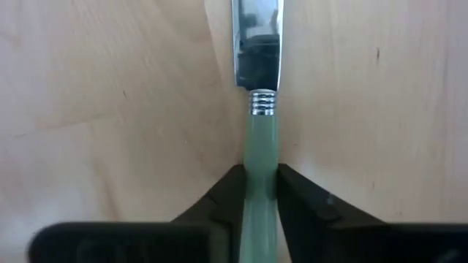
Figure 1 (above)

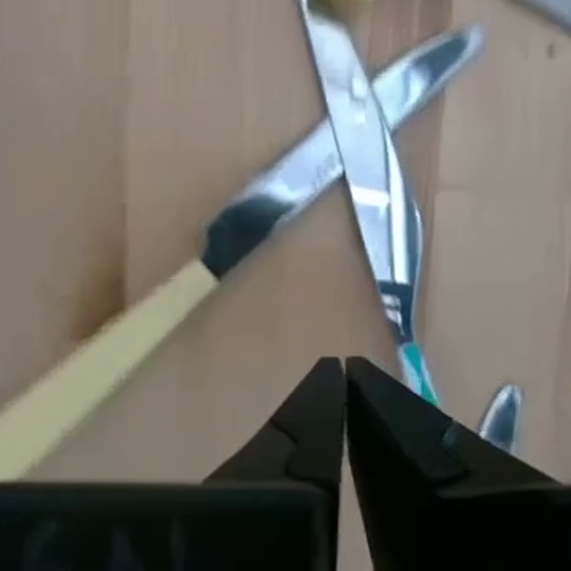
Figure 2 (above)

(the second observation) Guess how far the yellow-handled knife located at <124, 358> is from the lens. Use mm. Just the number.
159

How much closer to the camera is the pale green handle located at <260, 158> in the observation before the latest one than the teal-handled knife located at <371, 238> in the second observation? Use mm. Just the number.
69

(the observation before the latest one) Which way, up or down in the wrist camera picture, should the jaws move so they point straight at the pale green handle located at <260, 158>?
up

